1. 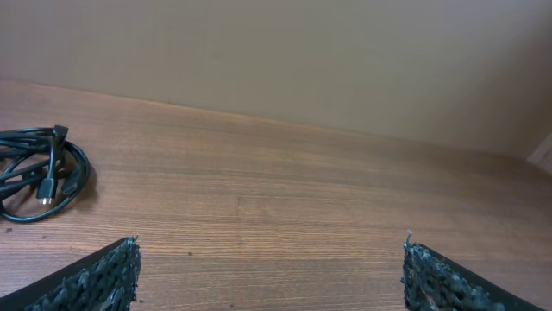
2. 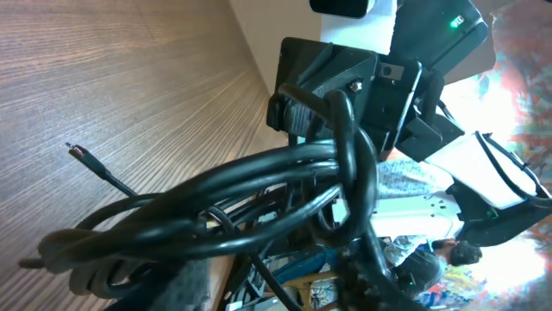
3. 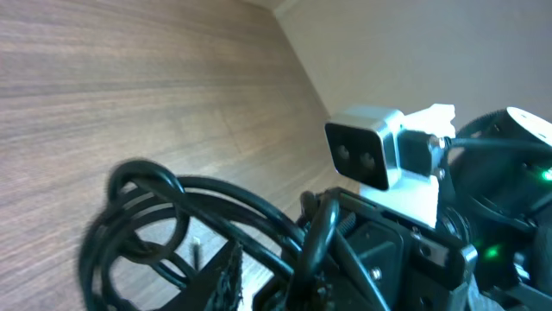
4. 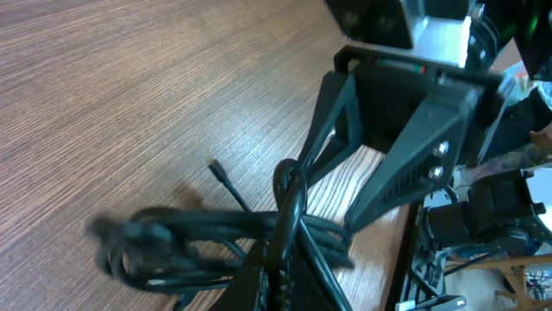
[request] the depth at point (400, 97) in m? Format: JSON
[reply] {"value_m": 0.160}
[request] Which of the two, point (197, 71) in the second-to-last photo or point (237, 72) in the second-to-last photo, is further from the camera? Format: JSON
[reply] {"value": "point (237, 72) in the second-to-last photo"}
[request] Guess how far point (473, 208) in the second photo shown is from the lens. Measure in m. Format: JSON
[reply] {"value_m": 0.416}
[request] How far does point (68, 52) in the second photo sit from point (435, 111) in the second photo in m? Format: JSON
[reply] {"value_m": 0.381}
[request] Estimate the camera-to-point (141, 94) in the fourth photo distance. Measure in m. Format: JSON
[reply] {"value_m": 0.290}
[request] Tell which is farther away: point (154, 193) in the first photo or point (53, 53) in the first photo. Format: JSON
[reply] {"value": "point (53, 53) in the first photo"}
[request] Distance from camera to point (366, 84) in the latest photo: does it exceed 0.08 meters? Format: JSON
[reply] {"value": true}
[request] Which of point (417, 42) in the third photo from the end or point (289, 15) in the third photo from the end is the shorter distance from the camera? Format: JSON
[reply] {"value": "point (417, 42) in the third photo from the end"}
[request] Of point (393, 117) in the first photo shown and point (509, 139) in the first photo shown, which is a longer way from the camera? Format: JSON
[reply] {"value": "point (509, 139) in the first photo shown"}
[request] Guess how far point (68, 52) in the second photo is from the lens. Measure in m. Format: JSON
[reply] {"value_m": 0.290}
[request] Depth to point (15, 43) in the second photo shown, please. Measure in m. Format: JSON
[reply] {"value_m": 0.244}
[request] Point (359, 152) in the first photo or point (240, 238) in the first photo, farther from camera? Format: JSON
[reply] {"value": "point (359, 152) in the first photo"}
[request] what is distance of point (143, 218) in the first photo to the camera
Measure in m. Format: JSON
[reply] {"value_m": 0.312}
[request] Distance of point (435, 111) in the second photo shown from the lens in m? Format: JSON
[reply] {"value_m": 0.273}
